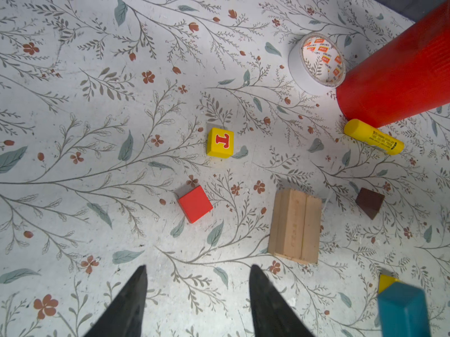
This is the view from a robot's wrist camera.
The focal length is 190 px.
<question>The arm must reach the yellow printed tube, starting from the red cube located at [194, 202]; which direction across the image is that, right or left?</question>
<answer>Right</answer>
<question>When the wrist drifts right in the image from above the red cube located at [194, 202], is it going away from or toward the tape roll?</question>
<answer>Toward</answer>
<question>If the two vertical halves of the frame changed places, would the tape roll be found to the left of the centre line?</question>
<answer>Yes</answer>
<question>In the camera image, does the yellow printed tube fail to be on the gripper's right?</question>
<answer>No</answer>
